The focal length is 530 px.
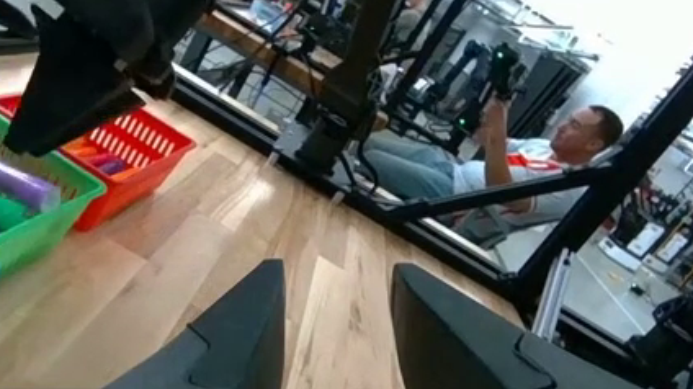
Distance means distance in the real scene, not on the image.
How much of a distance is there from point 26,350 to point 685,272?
4.859 m

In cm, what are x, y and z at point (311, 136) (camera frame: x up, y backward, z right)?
(8.3, -75.5, -5.1)

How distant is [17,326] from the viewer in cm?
27.5

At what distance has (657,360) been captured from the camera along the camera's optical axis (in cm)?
83.0

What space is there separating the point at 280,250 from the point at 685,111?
54.9cm

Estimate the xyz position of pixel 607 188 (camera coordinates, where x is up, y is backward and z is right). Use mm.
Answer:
(8, -740, 347)

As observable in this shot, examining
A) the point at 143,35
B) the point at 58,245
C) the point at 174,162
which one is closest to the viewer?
the point at 143,35

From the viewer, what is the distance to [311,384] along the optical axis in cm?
38.0

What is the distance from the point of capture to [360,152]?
80.2cm

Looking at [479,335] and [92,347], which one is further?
[92,347]

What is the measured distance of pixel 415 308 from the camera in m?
0.091

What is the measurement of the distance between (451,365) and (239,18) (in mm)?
1907

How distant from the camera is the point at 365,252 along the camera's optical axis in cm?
65.4

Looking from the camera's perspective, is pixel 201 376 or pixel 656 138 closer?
pixel 201 376

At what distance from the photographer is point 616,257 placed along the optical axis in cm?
449.5

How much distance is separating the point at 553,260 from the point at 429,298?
74.4cm

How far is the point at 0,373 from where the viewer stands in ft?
0.808

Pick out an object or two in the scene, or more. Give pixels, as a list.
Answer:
- person (558,144)
